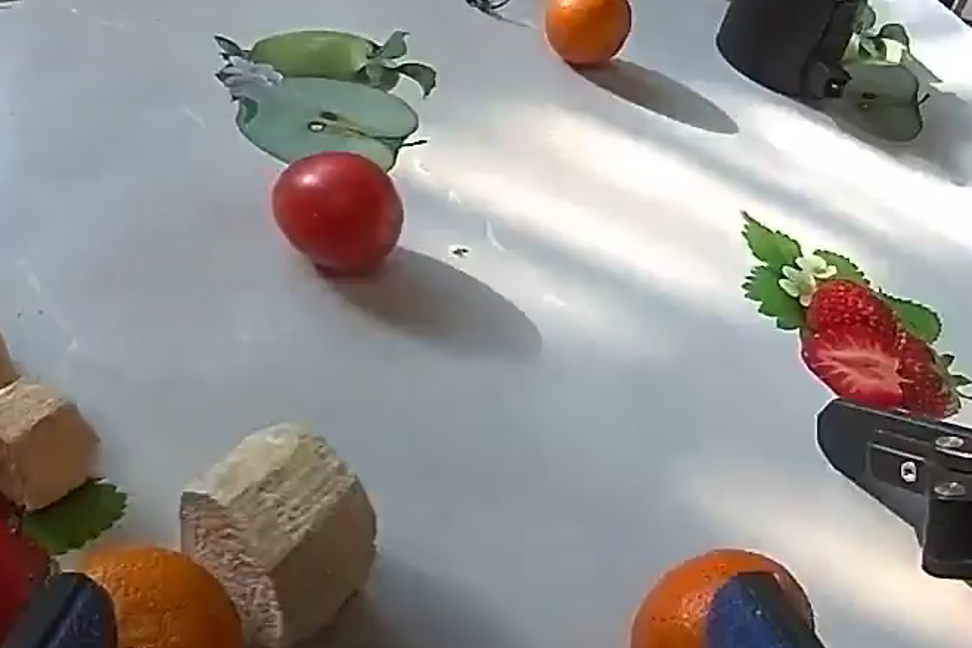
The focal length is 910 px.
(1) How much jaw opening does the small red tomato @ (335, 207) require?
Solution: 3 cm, roughly.
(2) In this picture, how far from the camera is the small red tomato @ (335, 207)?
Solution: It's about 23 cm away.
